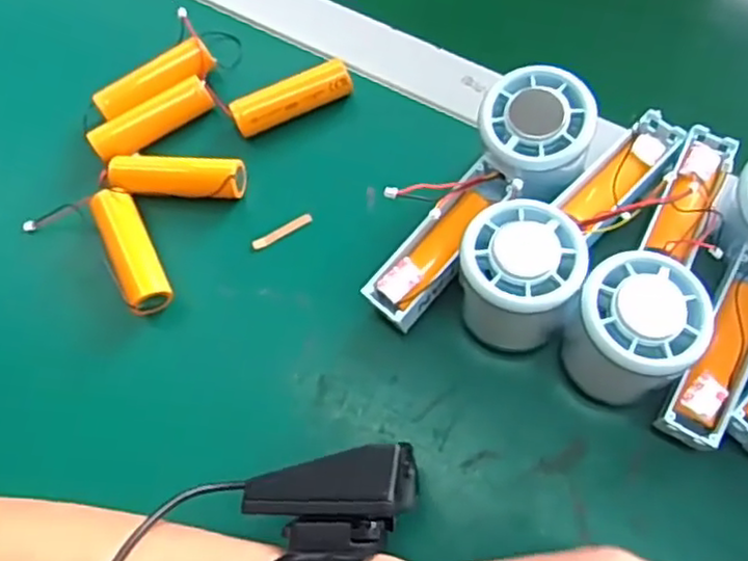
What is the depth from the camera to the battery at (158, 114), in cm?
40.9
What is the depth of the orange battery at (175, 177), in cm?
39.2
